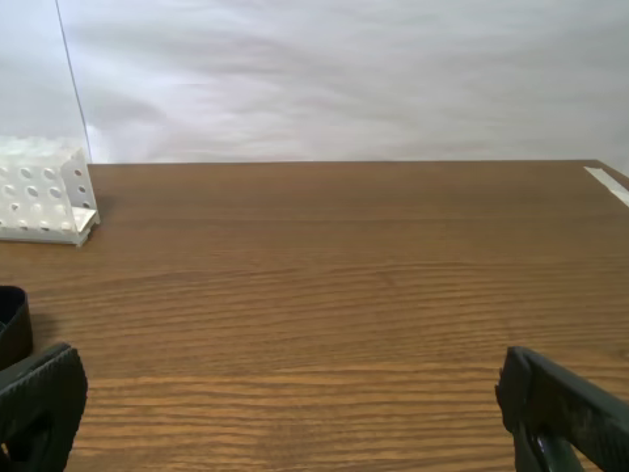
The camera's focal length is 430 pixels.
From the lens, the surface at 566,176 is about 64.2 centimeters away.
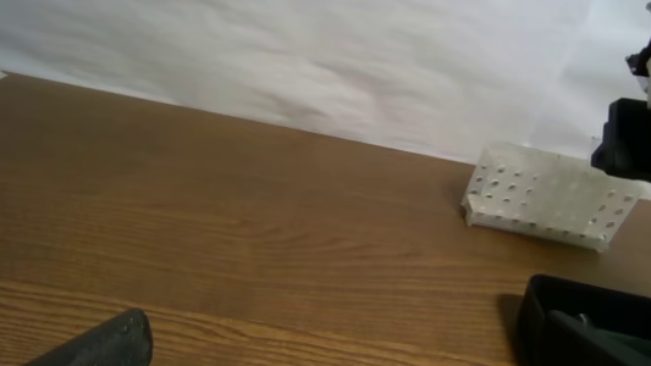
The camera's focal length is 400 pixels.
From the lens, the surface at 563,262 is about 44.4 centimeters away.
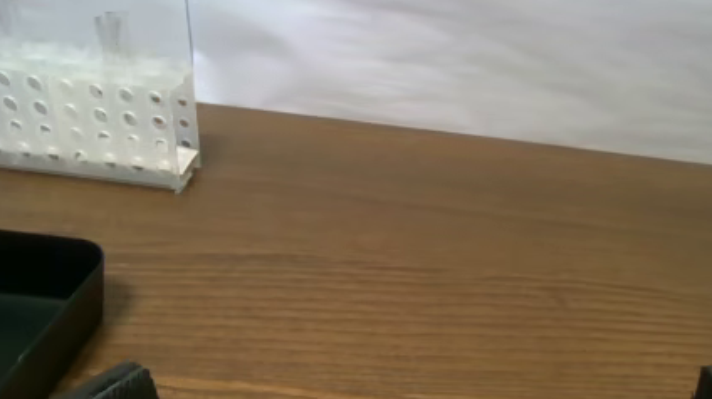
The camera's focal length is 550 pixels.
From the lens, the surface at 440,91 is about 60.7 centimeters away.
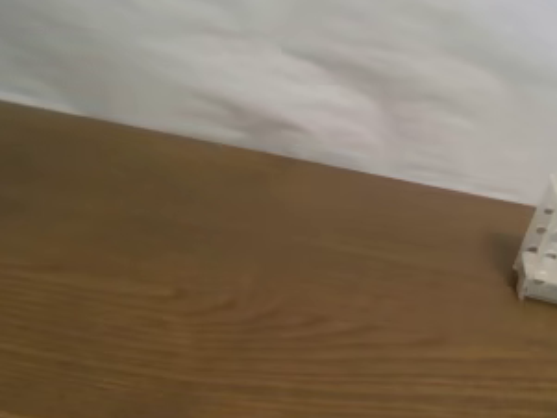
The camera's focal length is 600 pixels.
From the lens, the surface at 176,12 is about 59.0 centimeters away.
